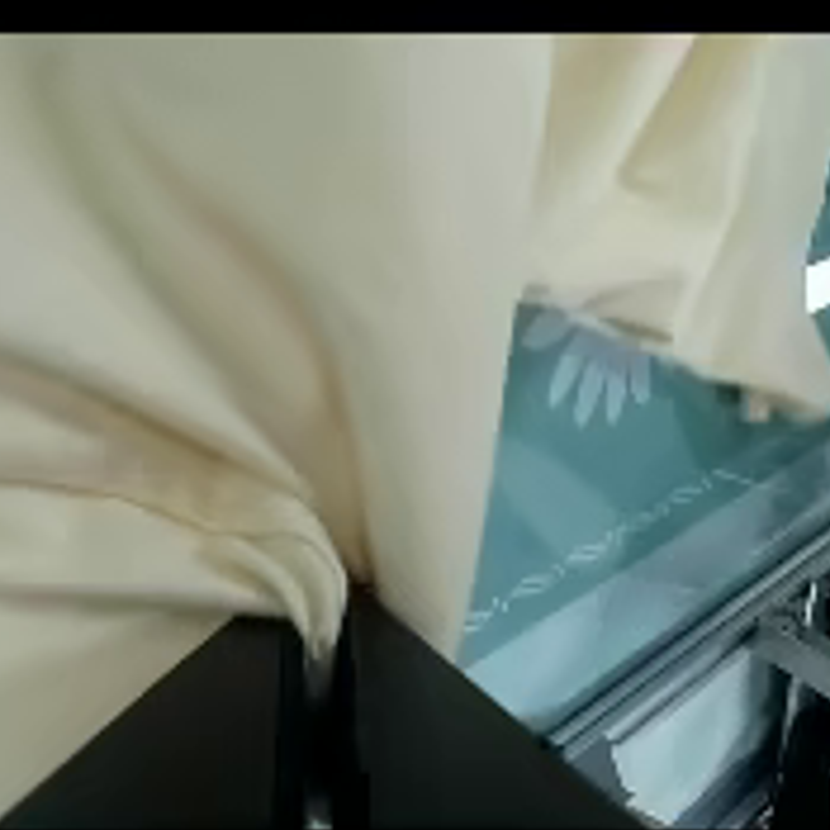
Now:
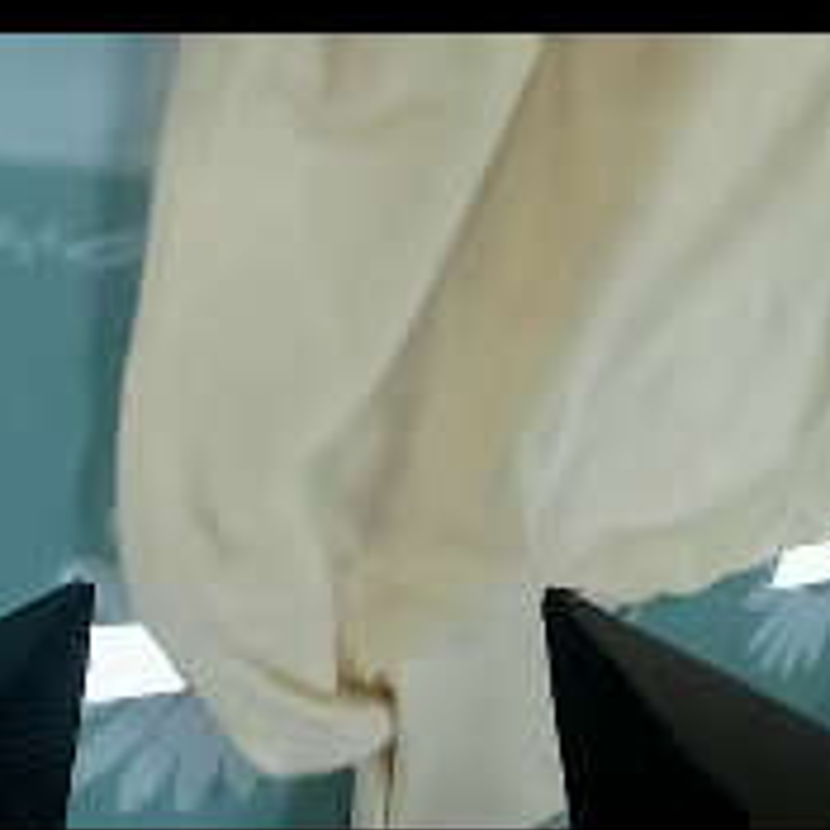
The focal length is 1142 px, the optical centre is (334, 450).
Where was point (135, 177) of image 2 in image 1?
out of view
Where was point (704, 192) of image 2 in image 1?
out of view
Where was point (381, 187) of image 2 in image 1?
out of view
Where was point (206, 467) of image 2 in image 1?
out of view
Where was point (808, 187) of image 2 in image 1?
out of view
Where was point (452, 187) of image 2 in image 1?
out of view
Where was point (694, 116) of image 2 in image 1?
out of view
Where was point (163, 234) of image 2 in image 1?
out of view
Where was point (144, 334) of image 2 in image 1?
out of view
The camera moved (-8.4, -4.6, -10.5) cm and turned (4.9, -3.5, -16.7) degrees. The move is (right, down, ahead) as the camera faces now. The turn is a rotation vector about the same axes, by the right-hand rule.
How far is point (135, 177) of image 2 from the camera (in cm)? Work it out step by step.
Same point in image 1: out of view, so can't triangulate
Estimated depth ≈ 26.0 cm
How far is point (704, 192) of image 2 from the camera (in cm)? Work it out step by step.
Same point in image 1: out of view, so can't triangulate
Estimated depth ≈ 37.3 cm
